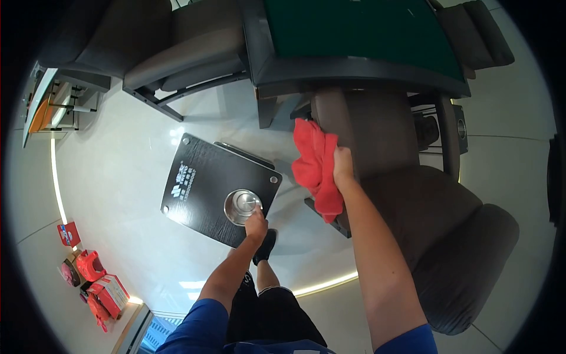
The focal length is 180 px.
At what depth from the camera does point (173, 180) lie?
0.575m

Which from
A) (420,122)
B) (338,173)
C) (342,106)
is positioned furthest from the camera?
(420,122)

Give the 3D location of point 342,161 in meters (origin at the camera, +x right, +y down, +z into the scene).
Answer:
(0.121, -0.040, 0.373)

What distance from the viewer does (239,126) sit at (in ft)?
3.592

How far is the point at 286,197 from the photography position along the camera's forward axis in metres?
1.218

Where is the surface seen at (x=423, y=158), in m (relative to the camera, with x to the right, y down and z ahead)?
(0.700, -0.112, 0.720)

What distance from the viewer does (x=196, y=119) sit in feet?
3.379

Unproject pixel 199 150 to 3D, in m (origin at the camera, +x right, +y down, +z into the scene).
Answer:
(-0.303, -0.104, 0.572)

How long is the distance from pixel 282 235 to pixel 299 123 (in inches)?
37.60

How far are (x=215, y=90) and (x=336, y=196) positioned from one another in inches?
41.15

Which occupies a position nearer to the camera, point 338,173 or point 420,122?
point 338,173

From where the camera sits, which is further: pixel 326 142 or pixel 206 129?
pixel 206 129

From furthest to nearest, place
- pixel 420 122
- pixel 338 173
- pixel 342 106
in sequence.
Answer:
pixel 420 122 > pixel 342 106 > pixel 338 173

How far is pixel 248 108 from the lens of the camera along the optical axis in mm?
1066

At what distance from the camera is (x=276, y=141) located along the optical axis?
3.713 feet

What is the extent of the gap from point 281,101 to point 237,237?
0.848m

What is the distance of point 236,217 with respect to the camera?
2.028 feet

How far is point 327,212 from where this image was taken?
42.5 centimetres

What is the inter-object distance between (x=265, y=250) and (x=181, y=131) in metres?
0.959

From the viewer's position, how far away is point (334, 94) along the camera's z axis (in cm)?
42.2

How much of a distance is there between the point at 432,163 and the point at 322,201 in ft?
2.424

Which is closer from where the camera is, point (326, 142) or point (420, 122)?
point (326, 142)

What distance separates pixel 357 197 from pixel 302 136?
0.715ft
